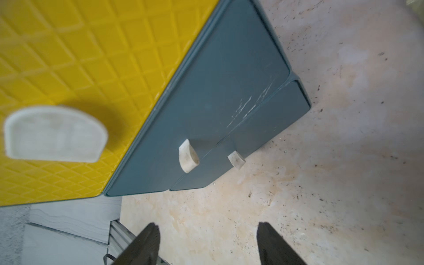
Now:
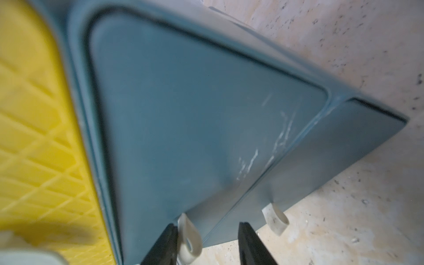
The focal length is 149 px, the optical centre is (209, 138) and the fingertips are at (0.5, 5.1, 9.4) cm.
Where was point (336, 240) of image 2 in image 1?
[267, 176]
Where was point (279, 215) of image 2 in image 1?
[241, 157]
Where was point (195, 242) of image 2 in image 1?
[195, 159]
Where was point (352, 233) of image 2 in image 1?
[276, 170]
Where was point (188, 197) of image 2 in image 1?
[196, 128]
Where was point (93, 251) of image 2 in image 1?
[105, 161]
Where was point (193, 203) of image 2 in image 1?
[195, 136]
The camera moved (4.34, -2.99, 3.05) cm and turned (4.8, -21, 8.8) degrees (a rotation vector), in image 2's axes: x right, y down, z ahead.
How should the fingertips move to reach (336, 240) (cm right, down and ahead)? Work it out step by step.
Match in image 1: (267, 176)
Lens distortion: small
Without the rotation = (267, 176) rotated by (-4.8, 21, -8.8) degrees = (356, 185)
Shift in y = 185 - 240 = -55 px
Pixels from centre = 185 - 138 = 47 px
Depth = (focal length * move down - pixels from centre * move ahead) / shift = (149 * (-2.99) - 47 * 3.05) / (-55) = (-445.51 - 143.35) / (-55) = -588.86 / (-55) = 10.7 cm
Right of the camera: about 9.3 cm
Down from the camera: about 6.9 cm
From the fingertips = (right, down, depth) - fingertips = (9.3, 6.9, 10.7) - (0.5, 5.1, 9.4) = (8.8, 1.8, 1.3) cm
Would the fingertips close on that exact spot? no
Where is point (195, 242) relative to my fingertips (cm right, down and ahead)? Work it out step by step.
Match in image 1: (195, 159)
Lens distortion: small
Without the rotation = (195, 159) rotated by (-4.8, 21, -8.8) degrees = (255, 171)
Shift in y = 171 - 242 = -71 px
Pixels from centre = 171 - 138 = 33 px
Depth = (focal length * move down - pixels from centre * move ahead) / shift = (149 * (-2.99) - 33 * 3.05) / (-71) = (-445.51 - 100.65) / (-71) = -546.16 / (-71) = 7.7 cm
Right of the camera: about -0.7 cm
Down from the camera: about 5.0 cm
From the fingertips = (right, down, depth) - fingertips = (-0.7, 5.0, 7.7) - (0.5, 5.1, 9.4) = (-1.2, -0.1, -1.7) cm
Would the fingertips close on that exact spot? yes
